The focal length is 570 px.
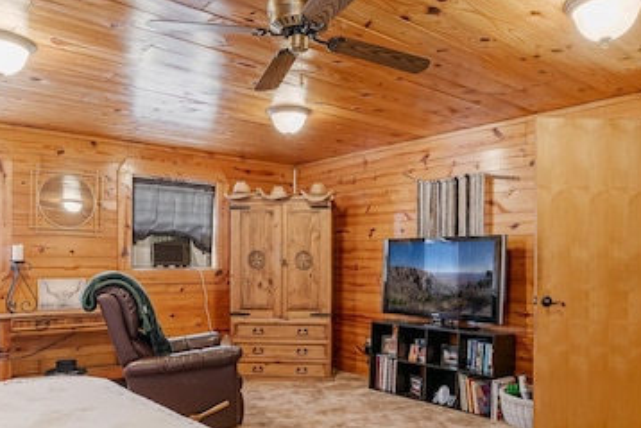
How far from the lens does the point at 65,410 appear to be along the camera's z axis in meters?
1.79

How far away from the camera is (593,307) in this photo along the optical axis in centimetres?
352

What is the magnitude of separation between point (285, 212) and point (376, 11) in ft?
10.5

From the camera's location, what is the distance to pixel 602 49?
120 inches

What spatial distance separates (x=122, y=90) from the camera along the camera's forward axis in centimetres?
376

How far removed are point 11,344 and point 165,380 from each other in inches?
78.6

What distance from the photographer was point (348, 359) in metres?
5.81

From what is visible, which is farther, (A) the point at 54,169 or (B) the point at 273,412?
(A) the point at 54,169

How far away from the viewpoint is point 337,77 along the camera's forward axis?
3.52m

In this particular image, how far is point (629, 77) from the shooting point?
140 inches

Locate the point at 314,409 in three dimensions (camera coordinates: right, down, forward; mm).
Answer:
(-50, 1481, 4238)

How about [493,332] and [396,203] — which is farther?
[396,203]

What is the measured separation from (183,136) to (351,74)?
219cm

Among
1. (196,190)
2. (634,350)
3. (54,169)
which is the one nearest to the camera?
(634,350)

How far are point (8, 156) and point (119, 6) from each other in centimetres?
272

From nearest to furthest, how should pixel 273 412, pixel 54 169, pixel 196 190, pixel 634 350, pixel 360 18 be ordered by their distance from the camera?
pixel 360 18 → pixel 634 350 → pixel 273 412 → pixel 54 169 → pixel 196 190

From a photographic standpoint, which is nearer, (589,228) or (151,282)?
(589,228)

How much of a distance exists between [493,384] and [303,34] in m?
2.93

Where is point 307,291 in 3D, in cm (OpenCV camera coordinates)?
(-14, 76, 555)

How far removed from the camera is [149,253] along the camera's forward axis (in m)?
5.44

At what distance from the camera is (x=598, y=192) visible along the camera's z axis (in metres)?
3.57

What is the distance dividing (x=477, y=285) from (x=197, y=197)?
2913 mm

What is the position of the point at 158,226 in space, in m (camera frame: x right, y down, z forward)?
(-1.58, 0.13, 5.54)
